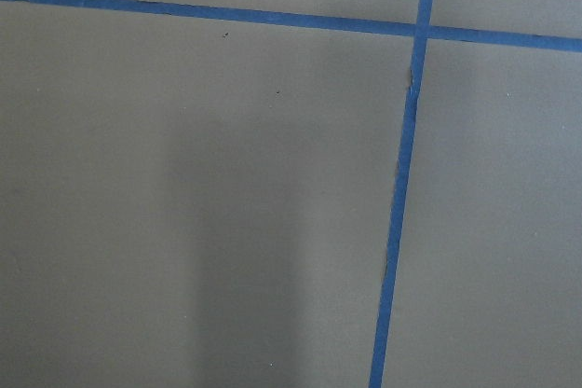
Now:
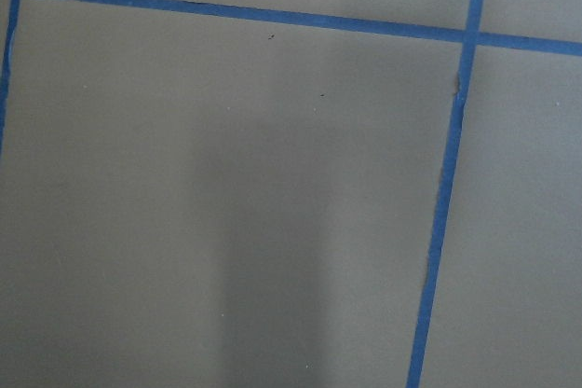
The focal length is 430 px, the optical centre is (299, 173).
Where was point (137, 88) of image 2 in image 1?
[91, 89]
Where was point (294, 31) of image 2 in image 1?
[248, 28]
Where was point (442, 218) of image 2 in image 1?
[400, 211]
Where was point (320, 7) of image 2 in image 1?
[273, 4]
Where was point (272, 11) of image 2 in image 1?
[225, 9]
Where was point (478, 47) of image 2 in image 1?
[429, 40]
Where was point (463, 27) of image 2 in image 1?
[414, 21]
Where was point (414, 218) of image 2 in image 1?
[372, 212]
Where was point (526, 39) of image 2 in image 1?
[476, 32]
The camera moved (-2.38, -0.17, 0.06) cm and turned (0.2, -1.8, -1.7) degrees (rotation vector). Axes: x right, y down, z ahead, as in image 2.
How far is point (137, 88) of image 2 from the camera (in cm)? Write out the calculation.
Same point in image 1: (91, 89)
Lens distortion: small
Without the rotation = (91, 89) rotated by (-0.2, 1.8, 1.7) degrees = (110, 86)
Shift in x = 110 - 137 = -27 px
Pixels from centre = 110 - 299 = -189 px
Depth = (focal length * move right - pixels from centre * move ahead) / shift = (430 * (-2.38) - (-189) * 0.06) / (-27) = (-1023.4 - (-11.34)) / (-27) = -1012.06 / (-27) = 37.5 cm
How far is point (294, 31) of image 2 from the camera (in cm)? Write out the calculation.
Same point in image 1: (248, 28)
Lens distortion: small
Without the rotation = (248, 28) rotated by (-0.2, 1.8, 1.7) degrees = (266, 29)
Shift in x = 266 - 294 = -28 px
Pixels from centre = 266 - 299 = -33 px
Depth = (focal length * move right - pixels from centre * move ahead) / shift = (430 * (-2.38) - (-33) * 0.06) / (-28) = (-1023.4 - (-1.98)) / (-28) = -1021.42 / (-28) = 36.5 cm
